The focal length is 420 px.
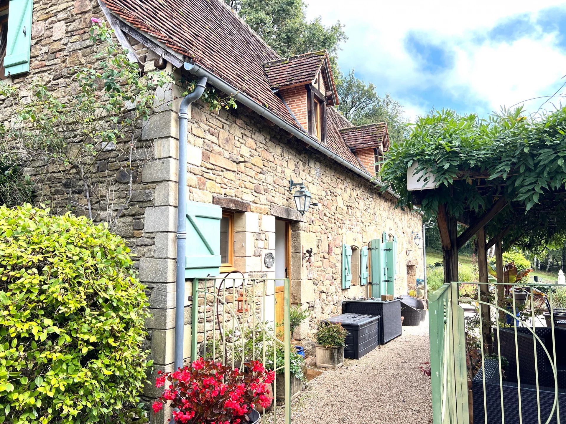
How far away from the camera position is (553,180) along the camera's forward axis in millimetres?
3545

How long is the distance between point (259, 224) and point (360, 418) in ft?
8.94

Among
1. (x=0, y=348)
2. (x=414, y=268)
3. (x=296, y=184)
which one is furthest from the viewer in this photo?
(x=414, y=268)

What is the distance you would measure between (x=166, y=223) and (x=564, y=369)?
4.11 meters

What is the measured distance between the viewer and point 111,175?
15.4 ft

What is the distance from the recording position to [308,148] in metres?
7.28

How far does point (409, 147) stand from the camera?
4.24m

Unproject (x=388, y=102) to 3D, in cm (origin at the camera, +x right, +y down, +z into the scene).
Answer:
(711, -741, 2823)

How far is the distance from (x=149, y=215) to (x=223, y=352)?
5.24 feet

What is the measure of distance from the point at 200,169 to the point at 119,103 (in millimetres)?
1076

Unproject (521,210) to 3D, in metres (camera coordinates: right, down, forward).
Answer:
(3.25, -0.02, 5.71)

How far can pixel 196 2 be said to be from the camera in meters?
7.57

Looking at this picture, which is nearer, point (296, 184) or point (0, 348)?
point (0, 348)

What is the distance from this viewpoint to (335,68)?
19531 millimetres

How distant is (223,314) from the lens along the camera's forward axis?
13.2 feet

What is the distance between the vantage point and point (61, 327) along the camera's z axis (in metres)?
3.16

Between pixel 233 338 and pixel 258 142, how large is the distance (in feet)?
9.63

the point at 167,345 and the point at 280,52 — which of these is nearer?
the point at 167,345

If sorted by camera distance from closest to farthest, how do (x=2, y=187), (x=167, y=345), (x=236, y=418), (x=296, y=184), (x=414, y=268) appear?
(x=236, y=418), (x=167, y=345), (x=2, y=187), (x=296, y=184), (x=414, y=268)

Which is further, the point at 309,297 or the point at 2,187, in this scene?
the point at 309,297

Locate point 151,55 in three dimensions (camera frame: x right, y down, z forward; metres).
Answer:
(-1.43, -1.70, 4.52)

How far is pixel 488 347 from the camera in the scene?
5152 millimetres

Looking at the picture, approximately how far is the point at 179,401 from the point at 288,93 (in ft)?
18.1
